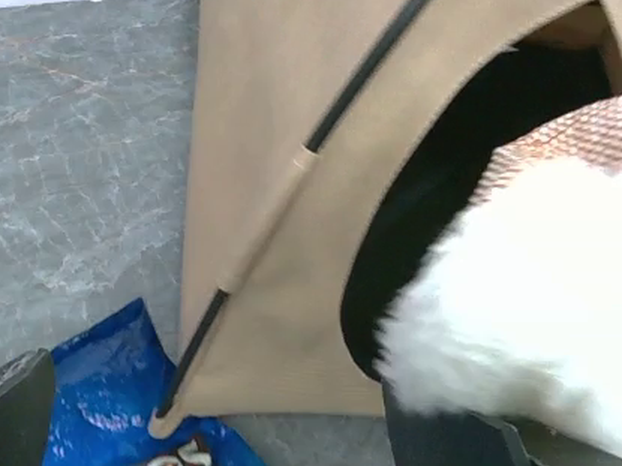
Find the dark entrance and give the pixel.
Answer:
[436,179]

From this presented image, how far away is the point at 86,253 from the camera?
42.3 cm

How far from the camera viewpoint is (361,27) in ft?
0.859

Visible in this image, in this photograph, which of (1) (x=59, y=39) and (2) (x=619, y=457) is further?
(1) (x=59, y=39)

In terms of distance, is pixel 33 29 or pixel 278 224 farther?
pixel 33 29

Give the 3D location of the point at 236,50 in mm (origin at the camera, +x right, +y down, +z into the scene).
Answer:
(-50, -117, 424)

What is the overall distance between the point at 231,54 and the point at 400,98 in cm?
21.5

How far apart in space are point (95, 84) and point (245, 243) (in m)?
0.305

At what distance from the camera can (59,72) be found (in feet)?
1.644

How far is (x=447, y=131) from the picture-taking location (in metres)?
0.557

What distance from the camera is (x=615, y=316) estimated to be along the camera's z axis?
0.310ft

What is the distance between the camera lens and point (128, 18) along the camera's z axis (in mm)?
551

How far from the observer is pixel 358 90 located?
9.30 inches

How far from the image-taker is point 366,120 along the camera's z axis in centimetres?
24.5

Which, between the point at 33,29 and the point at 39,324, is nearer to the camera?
the point at 39,324

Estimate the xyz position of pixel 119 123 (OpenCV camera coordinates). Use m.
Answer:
(-0.148, -0.084, 0.489)

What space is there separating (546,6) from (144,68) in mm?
358
